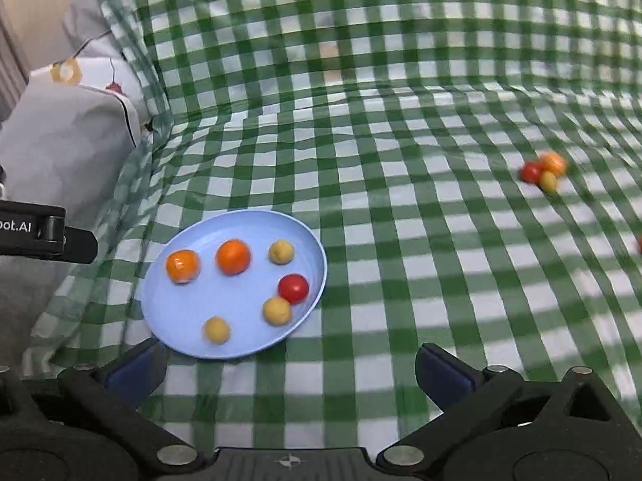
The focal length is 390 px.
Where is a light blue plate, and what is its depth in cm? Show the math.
Location: (176, 311)
Edge pixels: (143, 314), (325, 254)
Apparent span = √((325 - 143)² + (314 - 254)²) = 192 px
Physical span ≈ 19.6 cm
Distance = focal length · physical span / apparent span = 390 · 19.6 / 192 = 39.8 cm
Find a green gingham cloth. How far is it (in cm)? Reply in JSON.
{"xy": [364, 75], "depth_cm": 65.4}
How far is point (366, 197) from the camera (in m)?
0.47
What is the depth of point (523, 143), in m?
0.49
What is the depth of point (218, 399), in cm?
32.1
